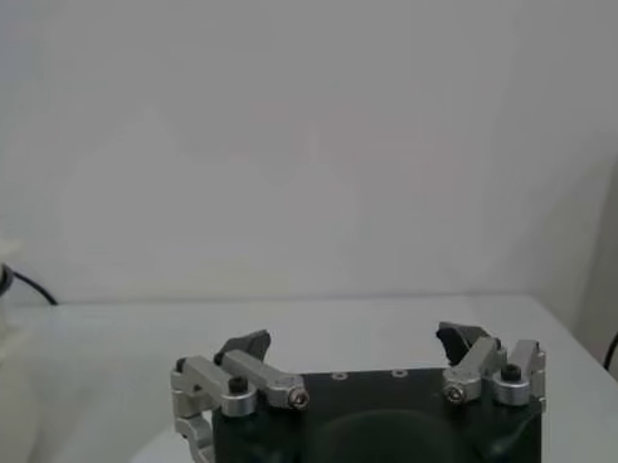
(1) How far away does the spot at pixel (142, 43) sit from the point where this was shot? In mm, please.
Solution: 534mm
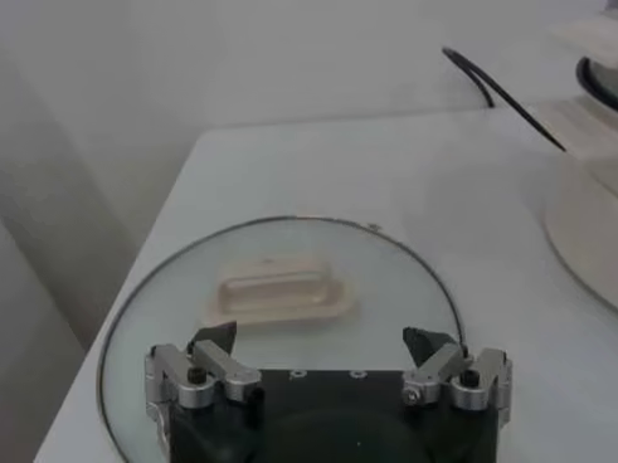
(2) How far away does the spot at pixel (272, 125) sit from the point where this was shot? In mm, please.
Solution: 658mm
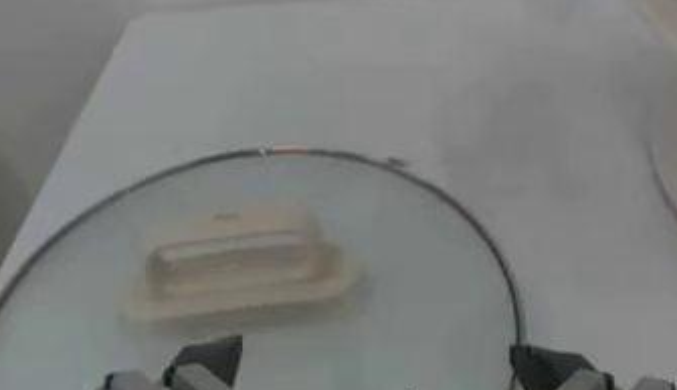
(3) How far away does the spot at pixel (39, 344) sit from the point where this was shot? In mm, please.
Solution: 346mm
